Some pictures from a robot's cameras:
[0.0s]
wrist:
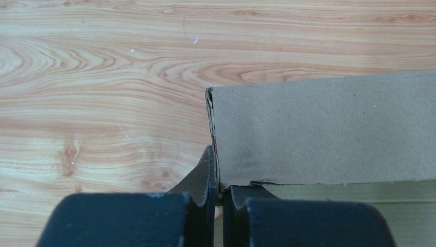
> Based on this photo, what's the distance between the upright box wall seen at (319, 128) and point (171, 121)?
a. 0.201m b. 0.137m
b.
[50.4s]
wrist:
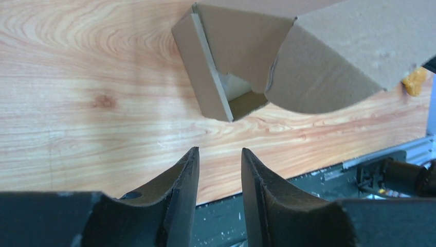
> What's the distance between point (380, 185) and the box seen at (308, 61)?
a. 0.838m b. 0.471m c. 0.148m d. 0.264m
b.
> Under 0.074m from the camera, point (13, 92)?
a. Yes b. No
b.
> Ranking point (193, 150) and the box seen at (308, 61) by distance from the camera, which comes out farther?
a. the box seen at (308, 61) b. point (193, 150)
b.
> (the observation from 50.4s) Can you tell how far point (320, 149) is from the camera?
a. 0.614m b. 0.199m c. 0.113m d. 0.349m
d.
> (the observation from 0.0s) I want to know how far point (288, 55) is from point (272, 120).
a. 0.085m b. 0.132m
b.
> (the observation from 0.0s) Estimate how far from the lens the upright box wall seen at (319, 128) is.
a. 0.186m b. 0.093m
b.
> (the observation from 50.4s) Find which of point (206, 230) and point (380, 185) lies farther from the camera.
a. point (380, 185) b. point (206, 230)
a.
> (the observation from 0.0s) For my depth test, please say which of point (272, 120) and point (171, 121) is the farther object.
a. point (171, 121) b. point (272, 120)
a.
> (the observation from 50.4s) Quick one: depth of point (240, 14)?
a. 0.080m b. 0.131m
b.
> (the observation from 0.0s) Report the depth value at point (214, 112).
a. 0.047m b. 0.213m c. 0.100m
c.
